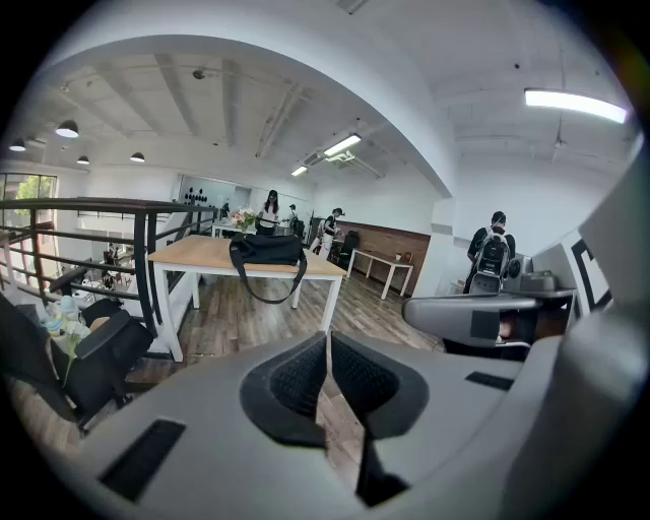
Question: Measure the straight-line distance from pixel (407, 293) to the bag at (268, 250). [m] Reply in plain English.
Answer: The segment joining pixel (407, 293) and the bag at (268, 250) has a length of 3.15 m.

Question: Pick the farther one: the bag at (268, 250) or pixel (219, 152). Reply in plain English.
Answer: Of the pair the bag at (268, 250) and pixel (219, 152), the one farther out is pixel (219, 152).

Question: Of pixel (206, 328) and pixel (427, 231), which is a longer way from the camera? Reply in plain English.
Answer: Looking at pixel (206, 328) and pixel (427, 231), the one further back is pixel (427, 231).

